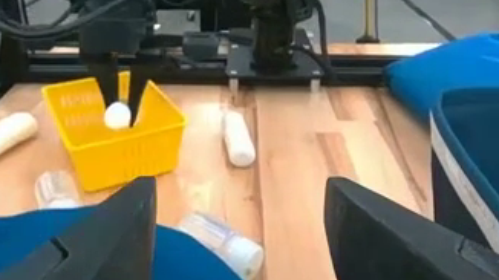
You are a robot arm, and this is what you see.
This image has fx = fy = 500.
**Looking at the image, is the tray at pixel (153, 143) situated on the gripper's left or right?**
Confirmed: left.

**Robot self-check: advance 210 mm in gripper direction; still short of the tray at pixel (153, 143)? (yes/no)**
Yes.

